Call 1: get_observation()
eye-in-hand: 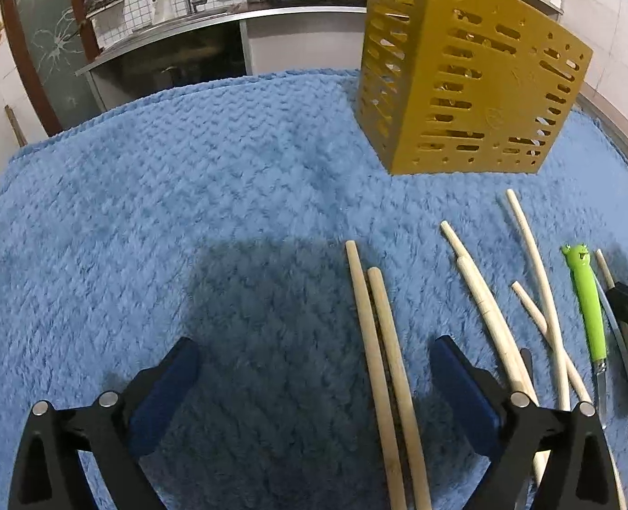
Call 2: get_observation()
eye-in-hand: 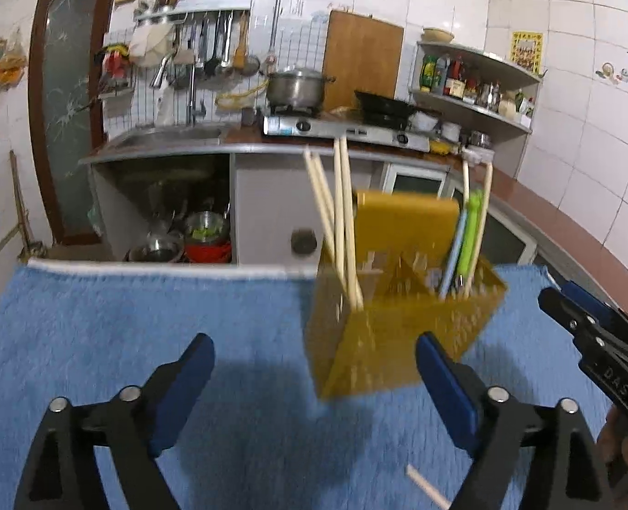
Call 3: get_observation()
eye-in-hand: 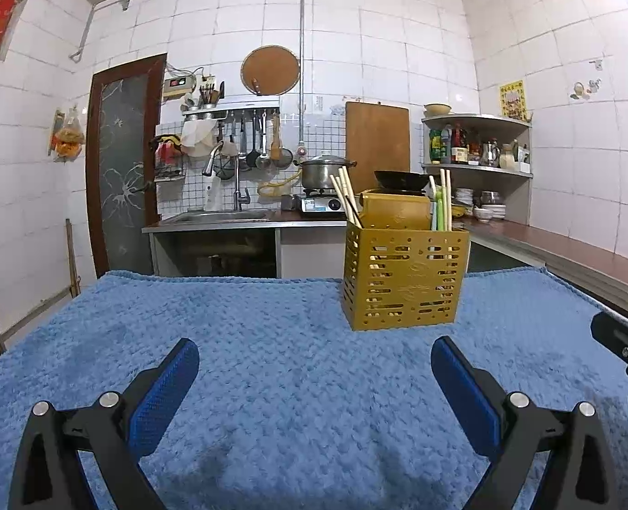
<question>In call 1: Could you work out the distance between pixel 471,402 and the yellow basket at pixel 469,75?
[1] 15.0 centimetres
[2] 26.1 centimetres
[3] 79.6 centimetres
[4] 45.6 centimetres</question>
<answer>[1]</answer>
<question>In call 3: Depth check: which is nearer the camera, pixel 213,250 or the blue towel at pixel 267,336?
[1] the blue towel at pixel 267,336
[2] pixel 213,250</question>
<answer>[1]</answer>
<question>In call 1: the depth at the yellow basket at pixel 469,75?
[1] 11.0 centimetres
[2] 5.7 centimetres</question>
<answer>[1]</answer>
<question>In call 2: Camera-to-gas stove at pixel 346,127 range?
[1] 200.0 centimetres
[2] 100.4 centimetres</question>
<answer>[2]</answer>
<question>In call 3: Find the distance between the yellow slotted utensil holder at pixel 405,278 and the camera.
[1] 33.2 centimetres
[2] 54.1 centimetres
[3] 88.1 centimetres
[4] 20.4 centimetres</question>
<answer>[1]</answer>
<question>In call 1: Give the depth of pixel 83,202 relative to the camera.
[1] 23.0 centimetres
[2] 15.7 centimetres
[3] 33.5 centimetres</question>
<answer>[2]</answer>
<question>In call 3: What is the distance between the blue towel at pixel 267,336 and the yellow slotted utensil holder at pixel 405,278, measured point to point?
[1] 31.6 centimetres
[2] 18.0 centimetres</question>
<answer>[2]</answer>
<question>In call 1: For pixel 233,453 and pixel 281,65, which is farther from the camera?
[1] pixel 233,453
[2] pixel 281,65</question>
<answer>[2]</answer>
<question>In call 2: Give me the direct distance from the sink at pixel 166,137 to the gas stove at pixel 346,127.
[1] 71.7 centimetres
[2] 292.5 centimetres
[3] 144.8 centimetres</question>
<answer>[1]</answer>
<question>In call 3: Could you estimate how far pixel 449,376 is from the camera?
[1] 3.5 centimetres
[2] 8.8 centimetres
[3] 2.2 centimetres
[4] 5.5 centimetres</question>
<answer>[2]</answer>
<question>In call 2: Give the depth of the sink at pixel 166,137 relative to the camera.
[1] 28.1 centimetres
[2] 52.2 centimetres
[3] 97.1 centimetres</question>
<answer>[3]</answer>
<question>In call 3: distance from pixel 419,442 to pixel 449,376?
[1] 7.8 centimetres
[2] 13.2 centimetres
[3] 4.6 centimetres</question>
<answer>[2]</answer>
